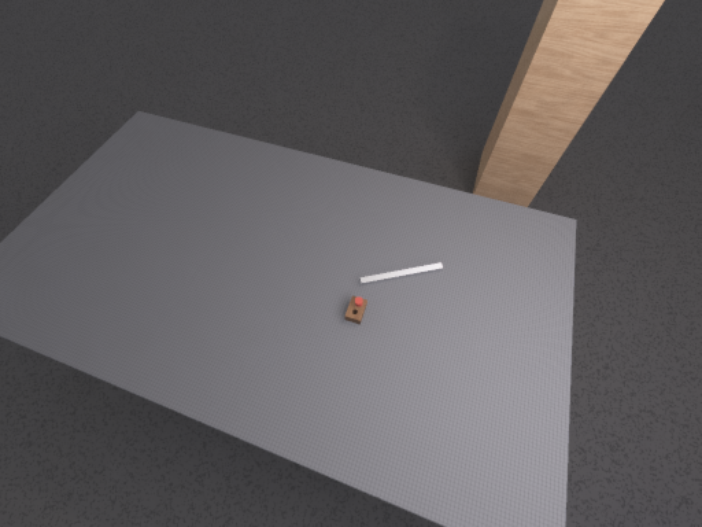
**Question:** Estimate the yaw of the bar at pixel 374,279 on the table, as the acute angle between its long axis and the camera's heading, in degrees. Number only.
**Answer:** 79

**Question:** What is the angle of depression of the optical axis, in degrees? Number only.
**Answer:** 59

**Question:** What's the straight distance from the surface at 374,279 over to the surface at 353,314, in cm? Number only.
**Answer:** 13.1

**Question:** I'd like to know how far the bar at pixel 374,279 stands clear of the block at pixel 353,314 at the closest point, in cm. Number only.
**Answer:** 5.1

